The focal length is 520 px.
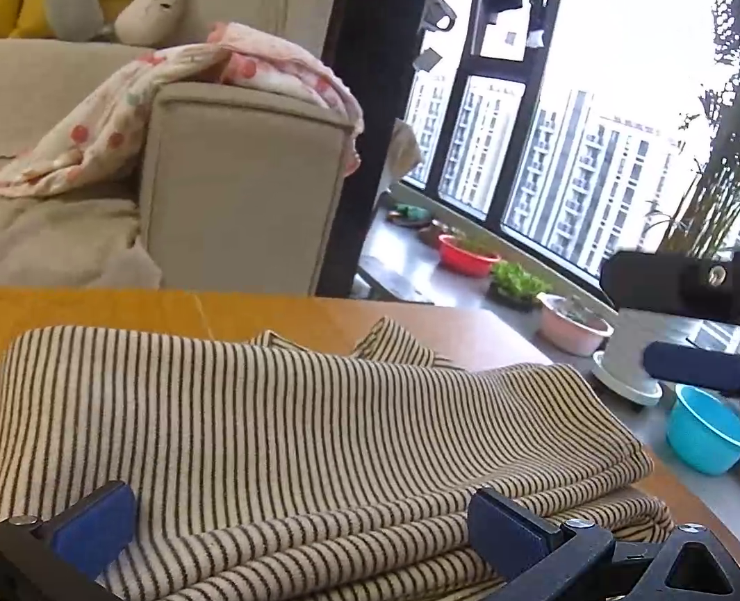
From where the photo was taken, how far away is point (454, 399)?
21.4cm

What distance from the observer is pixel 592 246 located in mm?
2443

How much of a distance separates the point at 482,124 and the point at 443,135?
1.251ft

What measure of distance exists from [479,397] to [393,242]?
8.663 feet

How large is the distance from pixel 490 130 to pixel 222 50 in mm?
2658

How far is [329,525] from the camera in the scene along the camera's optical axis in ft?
0.453

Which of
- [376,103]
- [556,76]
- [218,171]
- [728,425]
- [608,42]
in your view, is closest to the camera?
[218,171]

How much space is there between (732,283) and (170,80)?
69.0 centimetres

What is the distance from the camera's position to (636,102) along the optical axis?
6.901 feet

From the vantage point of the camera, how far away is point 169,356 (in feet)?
0.523

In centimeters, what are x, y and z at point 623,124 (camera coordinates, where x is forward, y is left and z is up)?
(219.6, -123.5, 87.2)

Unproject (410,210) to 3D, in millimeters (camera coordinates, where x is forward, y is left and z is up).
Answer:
(3313, -269, 581)

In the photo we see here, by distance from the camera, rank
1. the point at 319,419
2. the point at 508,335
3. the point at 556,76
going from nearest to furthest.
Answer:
1. the point at 319,419
2. the point at 508,335
3. the point at 556,76

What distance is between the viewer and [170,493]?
0.131 meters

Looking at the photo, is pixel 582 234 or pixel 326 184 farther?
pixel 582 234

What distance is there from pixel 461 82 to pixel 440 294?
175.3 centimetres

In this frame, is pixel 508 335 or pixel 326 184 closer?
pixel 508 335

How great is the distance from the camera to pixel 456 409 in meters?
0.211

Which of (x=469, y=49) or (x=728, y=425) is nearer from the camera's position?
(x=728, y=425)

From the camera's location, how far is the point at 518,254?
2688 mm

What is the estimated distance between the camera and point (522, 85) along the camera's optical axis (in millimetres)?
2715

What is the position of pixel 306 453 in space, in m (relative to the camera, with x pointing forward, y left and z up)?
(0.167, 0.021, -0.051)

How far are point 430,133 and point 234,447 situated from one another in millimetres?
3621
